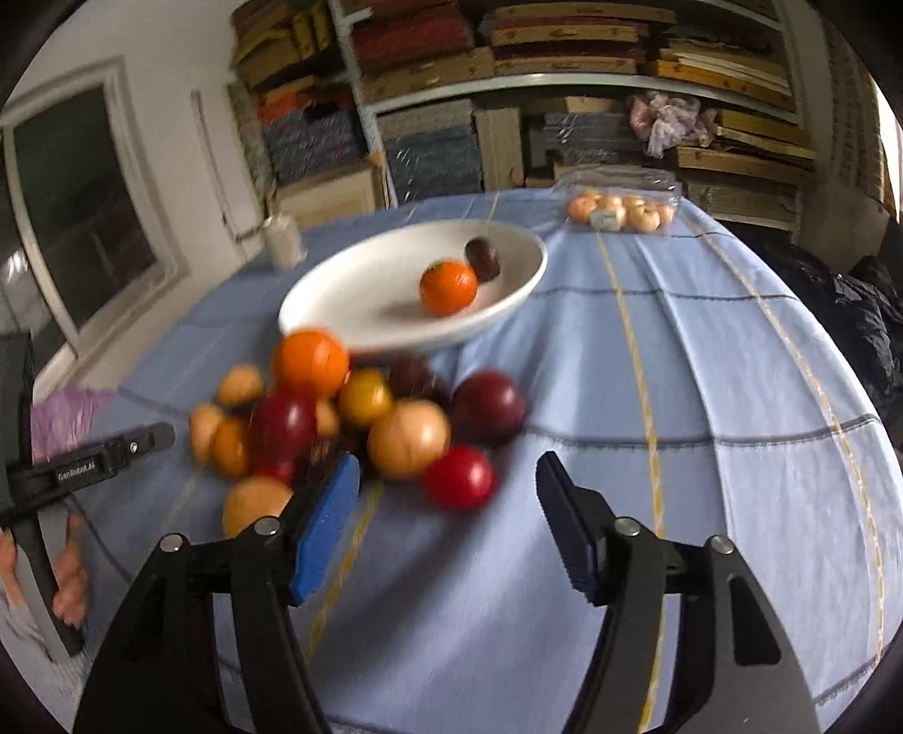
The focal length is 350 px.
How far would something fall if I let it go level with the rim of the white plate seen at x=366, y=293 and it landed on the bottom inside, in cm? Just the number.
3
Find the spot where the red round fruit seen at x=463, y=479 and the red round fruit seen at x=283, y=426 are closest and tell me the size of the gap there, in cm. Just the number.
6
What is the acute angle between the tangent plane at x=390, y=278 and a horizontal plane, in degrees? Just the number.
5
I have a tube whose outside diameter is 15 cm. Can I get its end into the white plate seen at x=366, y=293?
Yes
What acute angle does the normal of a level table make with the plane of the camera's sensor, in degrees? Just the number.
40
